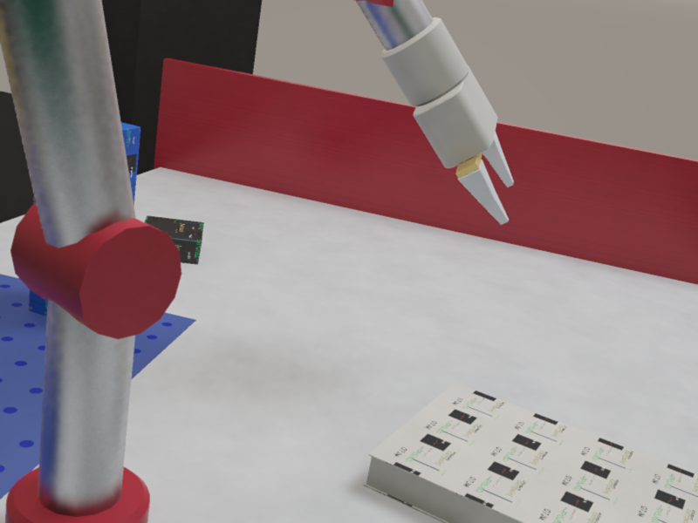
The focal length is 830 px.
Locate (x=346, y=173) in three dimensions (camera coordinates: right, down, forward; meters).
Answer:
(-0.004, -0.146, 1.390)

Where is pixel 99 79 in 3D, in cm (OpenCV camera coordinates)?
(-11.9, -8.7, 39.7)

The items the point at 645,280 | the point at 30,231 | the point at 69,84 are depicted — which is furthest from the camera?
the point at 645,280

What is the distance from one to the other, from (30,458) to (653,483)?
46.3 centimetres

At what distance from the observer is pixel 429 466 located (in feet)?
1.999

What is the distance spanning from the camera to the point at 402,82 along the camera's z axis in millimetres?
731

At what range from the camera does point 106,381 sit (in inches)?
18.05

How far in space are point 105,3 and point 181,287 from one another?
0.854m

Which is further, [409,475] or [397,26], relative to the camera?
[397,26]

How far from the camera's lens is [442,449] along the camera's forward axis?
25.06 inches

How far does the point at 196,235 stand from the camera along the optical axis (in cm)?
102.9

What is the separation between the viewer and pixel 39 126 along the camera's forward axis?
0.395 metres

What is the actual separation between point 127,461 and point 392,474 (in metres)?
0.192

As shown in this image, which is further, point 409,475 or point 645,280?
point 645,280

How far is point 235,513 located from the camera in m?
0.564

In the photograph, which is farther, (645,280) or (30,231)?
(645,280)

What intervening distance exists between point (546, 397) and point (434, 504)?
0.263 meters

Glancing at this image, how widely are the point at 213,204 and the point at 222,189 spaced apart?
3.97 inches

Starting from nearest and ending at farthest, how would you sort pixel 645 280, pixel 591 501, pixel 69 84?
pixel 69 84 → pixel 591 501 → pixel 645 280

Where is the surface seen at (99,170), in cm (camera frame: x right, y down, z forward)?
(-12.4, -4.5, 41.1)

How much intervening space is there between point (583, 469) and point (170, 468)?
31.3 centimetres

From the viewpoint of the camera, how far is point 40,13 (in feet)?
1.208

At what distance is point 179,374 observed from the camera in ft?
2.432
